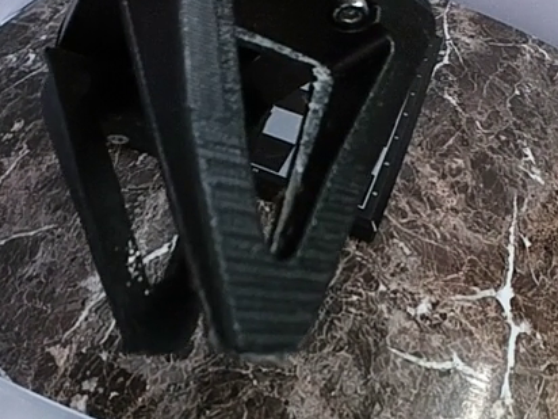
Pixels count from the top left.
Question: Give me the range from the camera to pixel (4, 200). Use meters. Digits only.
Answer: 0.317

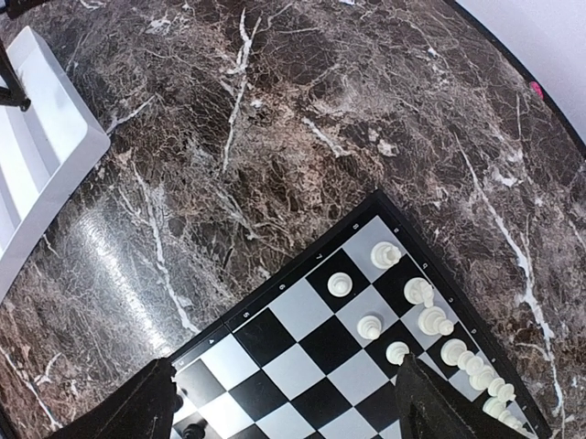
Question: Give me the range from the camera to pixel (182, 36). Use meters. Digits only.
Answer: 0.262

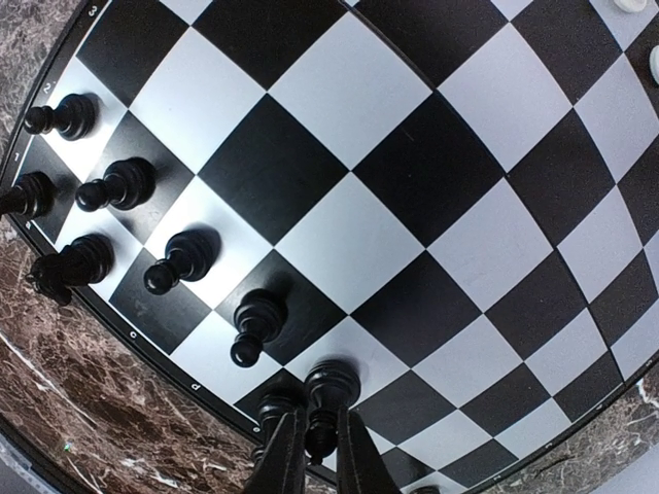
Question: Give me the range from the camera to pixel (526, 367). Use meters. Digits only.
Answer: 0.114

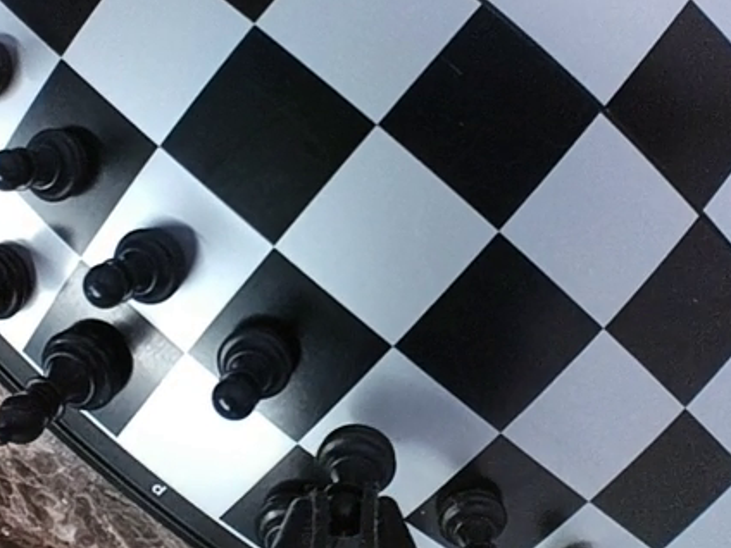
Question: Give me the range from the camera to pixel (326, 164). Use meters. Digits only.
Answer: 0.113

